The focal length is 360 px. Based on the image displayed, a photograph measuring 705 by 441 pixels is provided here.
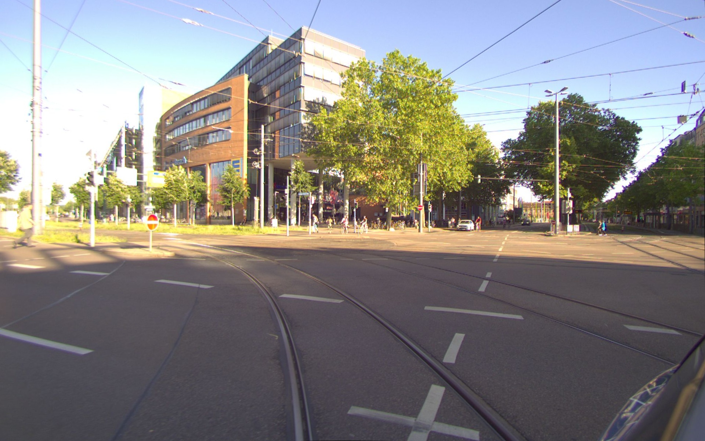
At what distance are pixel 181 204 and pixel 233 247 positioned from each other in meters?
61.7

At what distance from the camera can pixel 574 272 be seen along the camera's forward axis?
10.1m

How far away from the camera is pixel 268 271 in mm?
9558

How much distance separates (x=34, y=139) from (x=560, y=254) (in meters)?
27.0

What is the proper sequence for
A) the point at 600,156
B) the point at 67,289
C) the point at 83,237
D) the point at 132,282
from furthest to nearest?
the point at 600,156
the point at 83,237
the point at 132,282
the point at 67,289

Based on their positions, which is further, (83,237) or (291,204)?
(291,204)

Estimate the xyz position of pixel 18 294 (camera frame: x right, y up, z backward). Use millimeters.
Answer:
(-5424, -1240, -5999)

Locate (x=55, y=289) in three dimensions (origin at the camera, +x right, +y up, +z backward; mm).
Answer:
(-5147, -1236, -6423)

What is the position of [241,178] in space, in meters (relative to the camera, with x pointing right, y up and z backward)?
(-16.90, 5.88, -58.09)

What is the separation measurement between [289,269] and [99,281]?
4240mm

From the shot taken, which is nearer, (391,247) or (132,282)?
(132,282)

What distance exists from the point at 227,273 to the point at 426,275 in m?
5.05

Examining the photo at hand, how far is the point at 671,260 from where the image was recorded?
13.5m

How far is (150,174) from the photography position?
2000 inches

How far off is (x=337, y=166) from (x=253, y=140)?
2700 cm

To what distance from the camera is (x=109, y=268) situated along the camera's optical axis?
9.02 meters

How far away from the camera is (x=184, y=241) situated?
19260 mm

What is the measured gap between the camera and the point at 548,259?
13.3 meters

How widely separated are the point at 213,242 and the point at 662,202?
7026cm

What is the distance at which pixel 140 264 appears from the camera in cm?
986

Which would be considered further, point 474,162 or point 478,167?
point 478,167

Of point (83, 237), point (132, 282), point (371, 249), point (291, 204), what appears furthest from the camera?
point (291, 204)

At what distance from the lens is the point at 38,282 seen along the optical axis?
281 inches
